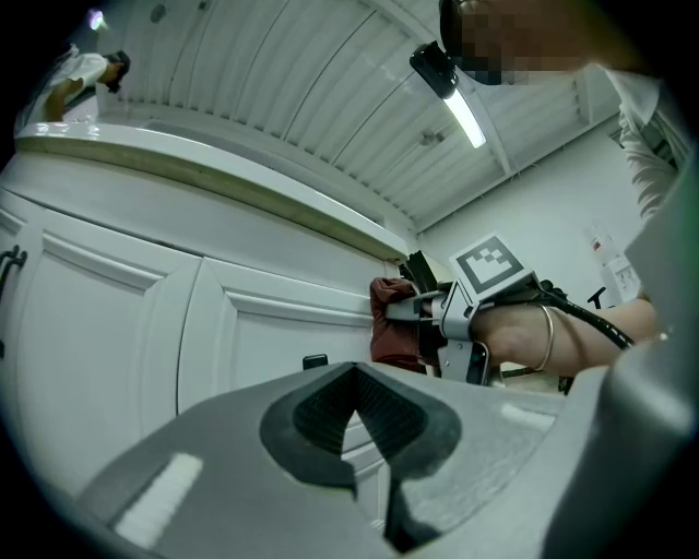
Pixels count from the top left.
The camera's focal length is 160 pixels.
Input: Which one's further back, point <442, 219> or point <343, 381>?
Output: point <442, 219>
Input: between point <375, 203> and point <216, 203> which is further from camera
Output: point <375, 203>
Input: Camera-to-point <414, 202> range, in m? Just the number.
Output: 2.532
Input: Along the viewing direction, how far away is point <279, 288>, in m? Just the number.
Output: 0.189
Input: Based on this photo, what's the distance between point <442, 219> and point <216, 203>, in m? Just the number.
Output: 3.205
